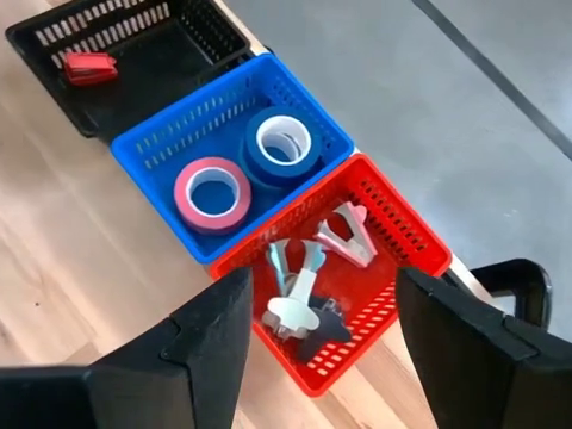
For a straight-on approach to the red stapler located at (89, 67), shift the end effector 18.3 cm left and 6.0 cm up.
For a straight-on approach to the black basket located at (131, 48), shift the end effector 16.3 cm left and 7.8 cm up.
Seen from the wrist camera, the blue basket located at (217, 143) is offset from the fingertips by 7.8 cm left.
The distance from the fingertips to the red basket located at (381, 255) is 24.1 cm.
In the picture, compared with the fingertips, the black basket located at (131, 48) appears higher.
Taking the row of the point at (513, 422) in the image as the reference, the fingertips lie above it.
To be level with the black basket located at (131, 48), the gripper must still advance 29.6 cm.
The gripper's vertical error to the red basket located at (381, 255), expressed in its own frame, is 9.6 cm down.
